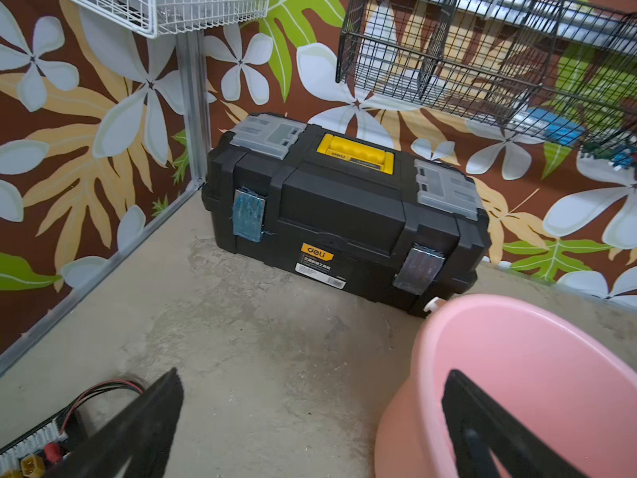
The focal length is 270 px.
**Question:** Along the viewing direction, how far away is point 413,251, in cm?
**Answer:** 35.8 centimeters

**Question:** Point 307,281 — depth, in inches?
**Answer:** 18.3 inches

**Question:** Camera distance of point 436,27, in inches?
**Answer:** 15.9 inches

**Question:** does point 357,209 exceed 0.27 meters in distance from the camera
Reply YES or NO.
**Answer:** YES

